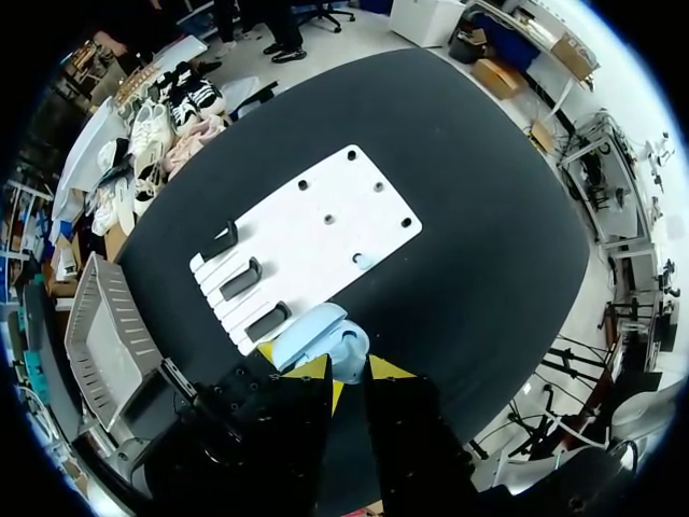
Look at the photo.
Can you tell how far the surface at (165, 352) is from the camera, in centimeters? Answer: 26.9 cm
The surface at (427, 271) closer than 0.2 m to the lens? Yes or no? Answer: no
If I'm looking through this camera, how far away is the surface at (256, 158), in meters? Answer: 0.295 m
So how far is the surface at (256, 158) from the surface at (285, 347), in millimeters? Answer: 301 mm
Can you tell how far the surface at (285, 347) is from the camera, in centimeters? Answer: 10.7 cm
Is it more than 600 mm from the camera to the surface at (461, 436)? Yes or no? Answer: no
